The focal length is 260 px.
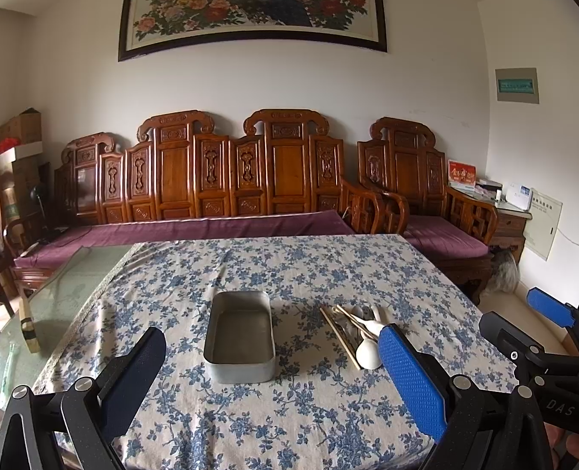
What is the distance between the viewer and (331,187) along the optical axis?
161.6cm

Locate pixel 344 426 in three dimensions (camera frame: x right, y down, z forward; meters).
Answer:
(0.090, 0.290, 0.320)

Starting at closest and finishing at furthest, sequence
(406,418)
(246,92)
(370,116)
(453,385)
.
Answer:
1. (453,385)
2. (406,418)
3. (246,92)
4. (370,116)

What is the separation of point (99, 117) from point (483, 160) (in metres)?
2.982

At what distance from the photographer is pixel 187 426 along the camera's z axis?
302 millimetres

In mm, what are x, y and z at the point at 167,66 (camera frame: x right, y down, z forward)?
(-768, -1131, 1328)

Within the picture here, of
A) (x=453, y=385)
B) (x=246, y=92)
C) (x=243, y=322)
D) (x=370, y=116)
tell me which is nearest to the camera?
(x=453, y=385)

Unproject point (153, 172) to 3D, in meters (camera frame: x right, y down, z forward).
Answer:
(-0.855, -0.411, 1.486)

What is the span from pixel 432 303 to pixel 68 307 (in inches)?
39.65

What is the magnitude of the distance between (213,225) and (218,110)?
745 mm

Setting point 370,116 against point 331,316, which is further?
point 370,116

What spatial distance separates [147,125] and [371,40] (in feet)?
5.241

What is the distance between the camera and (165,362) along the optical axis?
420 mm

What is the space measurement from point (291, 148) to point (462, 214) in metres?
1.197

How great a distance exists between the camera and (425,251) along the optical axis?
1.139 m

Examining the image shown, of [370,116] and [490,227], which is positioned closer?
[490,227]

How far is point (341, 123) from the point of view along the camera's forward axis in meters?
1.593

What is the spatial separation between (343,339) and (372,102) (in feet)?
5.238

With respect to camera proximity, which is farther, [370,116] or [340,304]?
[370,116]

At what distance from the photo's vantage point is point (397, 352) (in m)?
0.096

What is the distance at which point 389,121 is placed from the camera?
61.77 inches

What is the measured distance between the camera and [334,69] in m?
1.459

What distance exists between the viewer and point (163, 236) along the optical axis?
50.01 inches
